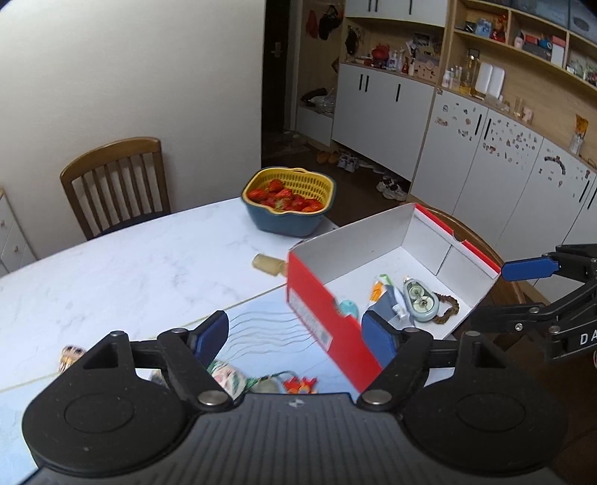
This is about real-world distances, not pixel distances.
Pixel [287, 137] lies at a distance from pixel [337, 105] of about seventy-three centimetres.
Pixel [287, 137] is farther from the camera than pixel [339, 69] by seventy-six centimetres.
The camera's distance to pixel [271, 75] is greater than its distance to pixel [122, 213] by one hundred fifty-four centimetres.
Relative to the camera, pixel [425, 178] sits at a depth of one hundred eighty-nine centimetres.
When pixel [82, 310] and pixel [337, 105] are compared by camera distance, the farther is pixel [337, 105].
